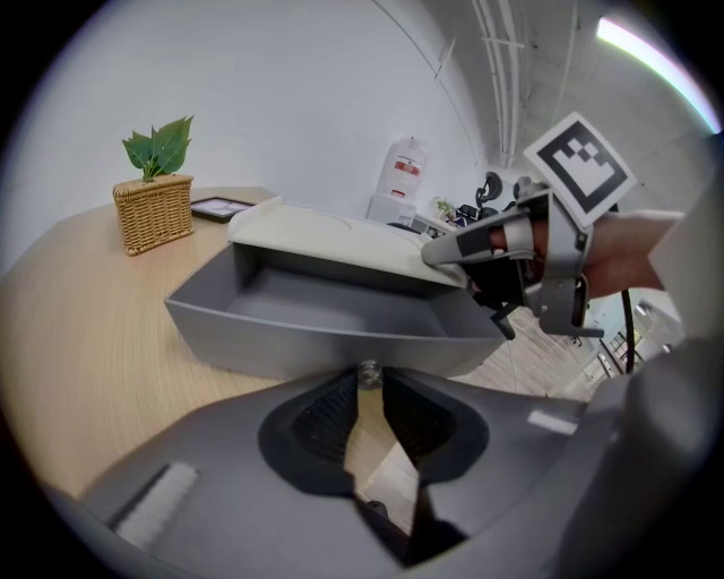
Of the spot at pixel [315, 362] and the spot at pixel [398, 233], the one with the larger depth is the spot at pixel [398, 233].
Of the pair the spot at pixel [368, 231] and the spot at pixel [266, 383], the one farther out is the spot at pixel [368, 231].
The z-distance from the camera to the spot at pixel [518, 248] is ten centimetres.
